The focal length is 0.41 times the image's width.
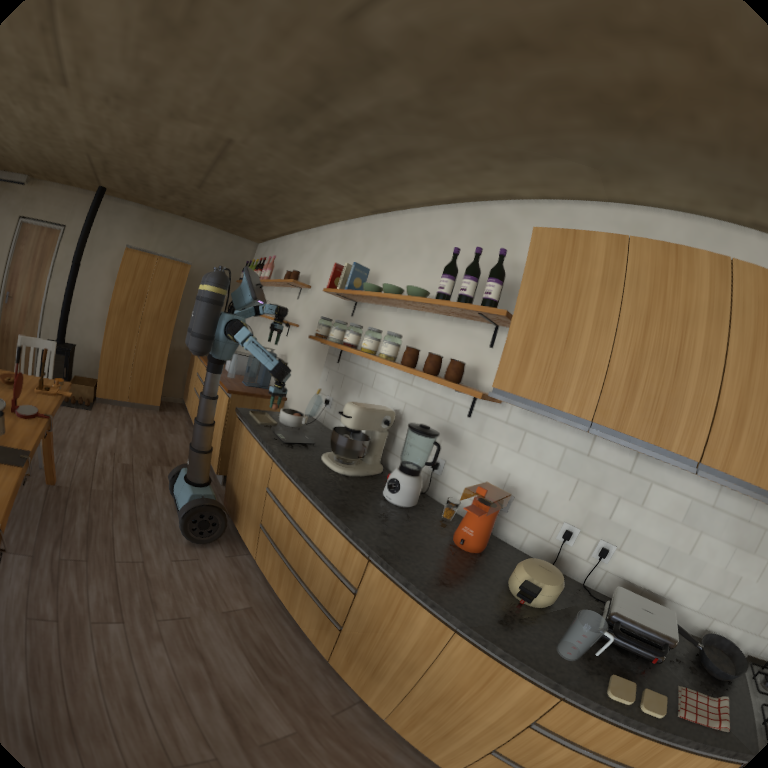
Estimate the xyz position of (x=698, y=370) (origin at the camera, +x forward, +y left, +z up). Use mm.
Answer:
(584, -895, 38)

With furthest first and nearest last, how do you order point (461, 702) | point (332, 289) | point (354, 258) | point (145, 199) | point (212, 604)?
point (145, 199)
point (354, 258)
point (332, 289)
point (212, 604)
point (461, 702)

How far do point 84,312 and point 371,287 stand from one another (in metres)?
3.878

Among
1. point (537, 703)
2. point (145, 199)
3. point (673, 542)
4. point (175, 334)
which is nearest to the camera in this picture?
point (537, 703)

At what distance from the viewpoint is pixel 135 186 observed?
2186 mm

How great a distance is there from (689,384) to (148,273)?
445.8 centimetres

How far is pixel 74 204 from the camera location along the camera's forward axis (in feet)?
6.986

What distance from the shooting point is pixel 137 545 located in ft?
4.491

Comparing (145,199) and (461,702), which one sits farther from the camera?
(145,199)

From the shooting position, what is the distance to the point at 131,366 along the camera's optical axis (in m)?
2.989

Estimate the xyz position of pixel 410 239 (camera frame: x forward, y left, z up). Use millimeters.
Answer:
(1935, -174, 951)

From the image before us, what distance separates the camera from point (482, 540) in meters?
1.095

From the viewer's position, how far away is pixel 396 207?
2.017 m

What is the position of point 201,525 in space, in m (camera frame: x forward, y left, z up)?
(1.653, 1.165, -0.904)

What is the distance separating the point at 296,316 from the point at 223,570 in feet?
7.241

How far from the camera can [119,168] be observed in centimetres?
171.8

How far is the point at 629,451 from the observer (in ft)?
3.099

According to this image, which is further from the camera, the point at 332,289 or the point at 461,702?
the point at 332,289

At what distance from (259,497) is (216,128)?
7.238 ft

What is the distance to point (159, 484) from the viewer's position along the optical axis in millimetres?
2073

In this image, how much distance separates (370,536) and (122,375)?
370.1 cm

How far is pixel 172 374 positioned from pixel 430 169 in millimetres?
4165
